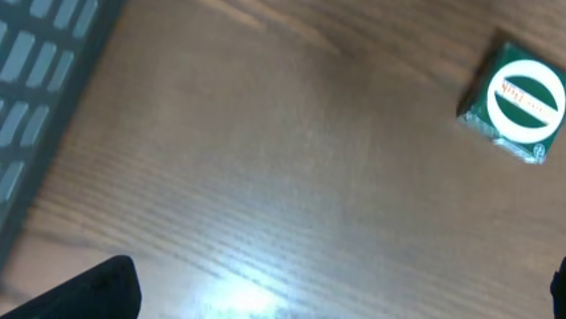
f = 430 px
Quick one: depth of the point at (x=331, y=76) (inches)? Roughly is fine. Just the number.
12
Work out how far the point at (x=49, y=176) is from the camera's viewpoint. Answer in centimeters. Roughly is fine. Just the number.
34
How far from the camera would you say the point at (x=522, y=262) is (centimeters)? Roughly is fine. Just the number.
30
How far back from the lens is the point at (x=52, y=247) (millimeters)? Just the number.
336
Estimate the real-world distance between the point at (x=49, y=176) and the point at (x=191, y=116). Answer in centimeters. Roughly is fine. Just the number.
11
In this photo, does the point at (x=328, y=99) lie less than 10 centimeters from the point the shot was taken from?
Nope.
